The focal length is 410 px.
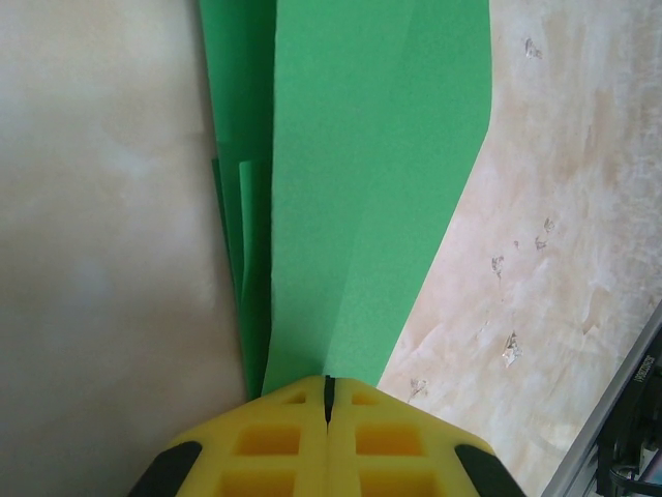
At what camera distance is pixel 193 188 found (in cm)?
7.0

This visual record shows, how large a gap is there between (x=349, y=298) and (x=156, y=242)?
0.05 meters

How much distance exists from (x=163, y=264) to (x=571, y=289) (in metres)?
0.20

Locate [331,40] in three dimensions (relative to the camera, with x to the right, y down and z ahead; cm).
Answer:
(0.1, -3.9, 7.6)

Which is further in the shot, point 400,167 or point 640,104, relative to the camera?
point 640,104

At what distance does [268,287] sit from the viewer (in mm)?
80

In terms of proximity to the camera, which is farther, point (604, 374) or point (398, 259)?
point (604, 374)

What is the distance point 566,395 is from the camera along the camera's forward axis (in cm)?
22.0

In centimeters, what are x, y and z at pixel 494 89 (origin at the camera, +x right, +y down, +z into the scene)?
(5.6, -5.3, 13.2)

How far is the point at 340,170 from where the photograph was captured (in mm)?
84

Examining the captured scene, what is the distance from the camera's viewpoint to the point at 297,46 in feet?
0.23

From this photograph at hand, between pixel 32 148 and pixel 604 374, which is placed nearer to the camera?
pixel 32 148

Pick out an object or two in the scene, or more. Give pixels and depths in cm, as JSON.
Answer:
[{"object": "paper", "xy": [372, 186], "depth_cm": 9.4}]

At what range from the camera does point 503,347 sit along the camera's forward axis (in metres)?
0.16

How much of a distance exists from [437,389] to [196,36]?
0.385 feet

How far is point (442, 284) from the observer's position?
125mm

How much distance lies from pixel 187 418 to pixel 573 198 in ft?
0.63

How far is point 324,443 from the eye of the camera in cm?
6.4
